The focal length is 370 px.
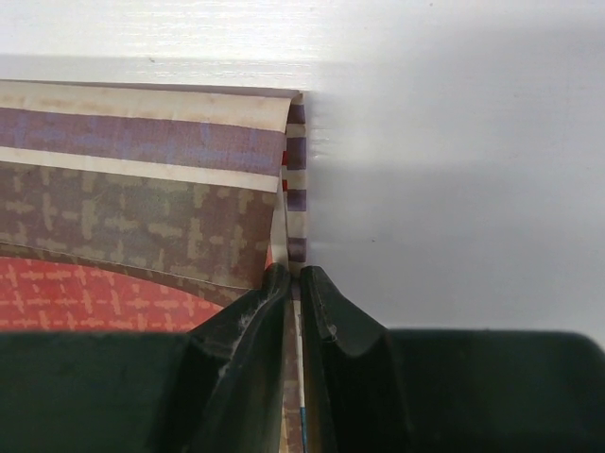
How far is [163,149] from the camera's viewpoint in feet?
0.415

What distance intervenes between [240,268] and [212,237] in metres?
0.015

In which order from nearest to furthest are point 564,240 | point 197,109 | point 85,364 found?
point 85,364
point 197,109
point 564,240

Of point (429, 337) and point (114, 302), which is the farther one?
point (114, 302)

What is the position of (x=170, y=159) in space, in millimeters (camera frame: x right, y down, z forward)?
(-48, -23, 127)

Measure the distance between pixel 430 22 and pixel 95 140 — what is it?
0.422 feet

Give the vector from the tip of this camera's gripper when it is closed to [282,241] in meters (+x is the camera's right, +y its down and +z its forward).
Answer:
(-0.006, -0.012, -0.009)

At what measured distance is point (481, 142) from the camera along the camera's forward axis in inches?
5.46

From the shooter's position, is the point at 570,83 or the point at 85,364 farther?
the point at 570,83

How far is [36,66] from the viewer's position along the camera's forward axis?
14.1 centimetres

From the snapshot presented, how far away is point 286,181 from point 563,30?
0.113 m

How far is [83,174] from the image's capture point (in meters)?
0.131

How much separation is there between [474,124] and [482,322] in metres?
0.086

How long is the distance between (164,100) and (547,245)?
0.525ft

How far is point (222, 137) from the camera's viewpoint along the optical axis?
0.123m

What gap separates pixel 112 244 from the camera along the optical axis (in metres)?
0.136

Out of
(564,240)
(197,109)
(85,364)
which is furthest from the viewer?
(564,240)

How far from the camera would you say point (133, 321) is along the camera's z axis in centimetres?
15.3

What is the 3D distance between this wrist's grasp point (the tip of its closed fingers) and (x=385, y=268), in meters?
0.037

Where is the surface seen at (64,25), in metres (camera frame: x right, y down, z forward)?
(-0.094, -0.078, 0.137)

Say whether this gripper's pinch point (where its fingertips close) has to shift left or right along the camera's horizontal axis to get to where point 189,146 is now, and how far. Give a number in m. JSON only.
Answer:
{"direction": "left", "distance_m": 0.038}

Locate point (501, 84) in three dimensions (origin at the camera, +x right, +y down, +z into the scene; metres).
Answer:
(0.073, -0.052, 0.133)

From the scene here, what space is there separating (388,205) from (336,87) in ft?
0.167

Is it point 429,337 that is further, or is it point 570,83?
point 570,83

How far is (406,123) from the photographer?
13.8cm

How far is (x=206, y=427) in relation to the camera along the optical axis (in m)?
0.043
